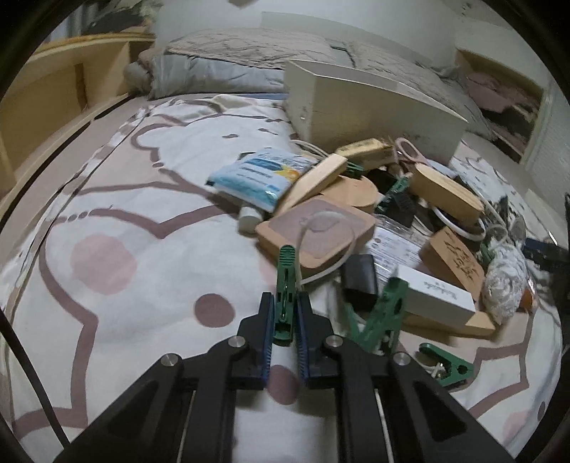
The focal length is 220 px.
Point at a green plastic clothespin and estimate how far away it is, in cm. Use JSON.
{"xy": [285, 292], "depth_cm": 11.7}
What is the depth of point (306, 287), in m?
0.138
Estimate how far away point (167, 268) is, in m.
0.133
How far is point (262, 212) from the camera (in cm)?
16.9
